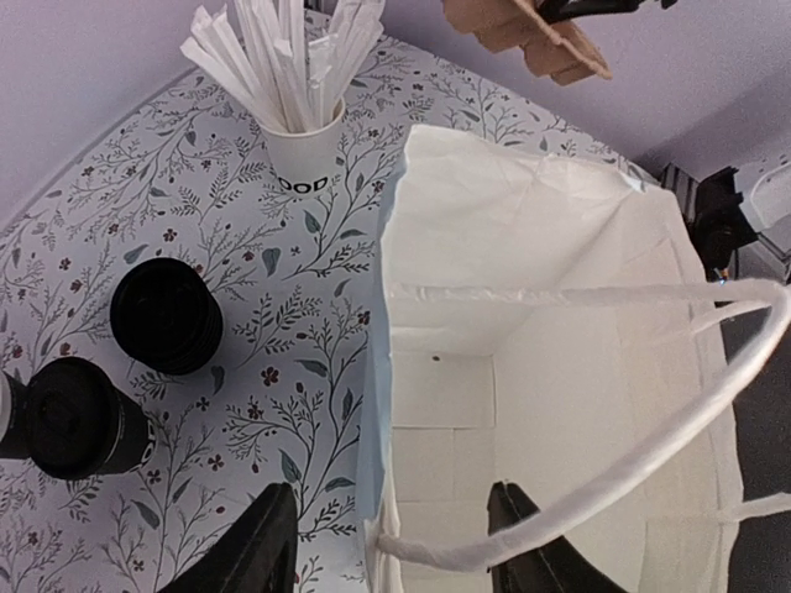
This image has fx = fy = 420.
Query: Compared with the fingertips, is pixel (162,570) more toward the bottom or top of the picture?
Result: Pixel (162,570) is closer to the bottom edge than the fingertips.
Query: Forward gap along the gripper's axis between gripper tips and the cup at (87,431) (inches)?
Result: 3.6 in ahead.
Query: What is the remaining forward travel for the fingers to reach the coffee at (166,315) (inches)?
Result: About 8.5 in.
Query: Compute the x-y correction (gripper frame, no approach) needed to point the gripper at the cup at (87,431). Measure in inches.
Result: Shift 7.8 in left and 3.5 in down.
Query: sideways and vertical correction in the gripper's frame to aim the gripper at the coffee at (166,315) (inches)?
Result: Shift 7.5 in left and 2.7 in down.
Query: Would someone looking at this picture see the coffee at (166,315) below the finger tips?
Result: No.
